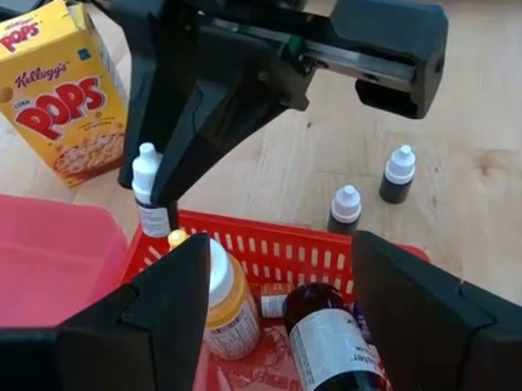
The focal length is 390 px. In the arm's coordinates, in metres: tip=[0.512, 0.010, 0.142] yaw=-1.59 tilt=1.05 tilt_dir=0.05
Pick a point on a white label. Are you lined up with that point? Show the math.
White label: at (330, 343)
Spot straight below the gripper: (290, 352)
Gap right in the picture ≈ 0.018 m
Gap up in the picture ≈ 0.000 m
Picture right, in the arm's axes = (cos(yaw), sin(yaw)) = (cos(-1.59), sin(-1.59)) = (-0.019, -1.000)
Picture up, in the arm's axes = (-sin(yaw), cos(yaw)) = (1.000, -0.019)
Move = gap right × picture right + gap up × picture up = 0.018 × (-0.019, -1.000) + 0.000 × (1.000, -0.019) = (0.000, -0.018) m
New position = tip + move = (0.512, 0.010) + (0.000, -0.018) = (0.512, -0.008) m
Distance to move = √(0.000² + (-0.018)²) = 0.018 m
Lined up (within 0.02 m)? 0.018 < 0.02, so yes
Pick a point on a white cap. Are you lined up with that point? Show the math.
White cap: at (220, 268)
Spot straight below the gripper: (290, 352)
Gap right in the picture ≈ -0.024 m
Gap up in the picture ≈ 0.016 m
Picture right, in the arm's axes = (cos(yaw), sin(yaw)) = (cos(-1.59), sin(-1.59)) = (-0.019, -1.000)
Picture up, in the arm's axes = (-sin(yaw), cos(yaw)) = (1.000, -0.019)
Move = gap right × picture right + gap up × picture up = -0.024 × (-0.019, -1.000) + 0.016 × (1.000, -0.019) = (0.016, 0.024) m
New position = tip + move = (0.512, 0.010) + (0.016, 0.024) = (0.528, 0.034) m
Distance to move = √(0.016² + 0.024²) = 0.029 m
Lined up (within 0.02 m)? 0.029 ≥ 0.02, so no
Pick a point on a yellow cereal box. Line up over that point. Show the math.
Yellow cereal box: at (57, 88)
Spot straight below the gripper: (290, 352)
Gap right in the picture ≈ -0.135 m
Gap up in the picture ≈ 0.148 m
Picture right, in the arm's axes = (cos(yaw), sin(yaw)) = (cos(-1.59), sin(-1.59)) = (-0.019, -1.000)
Picture up, in the arm's axes = (-sin(yaw), cos(yaw)) = (1.000, -0.019)
Move = gap right × picture right + gap up × picture up = -0.135 × (-0.019, -1.000) + 0.148 × (1.000, -0.019) = (0.151, 0.132) m
New position = tip + move = (0.512, 0.010) + (0.151, 0.132) = (0.663, 0.142) m
Distance to move = √(0.151² + 0.132²) = 0.201 m
Lined up before the move (within 0.02 m)? 0.201 ≥ 0.02, so no
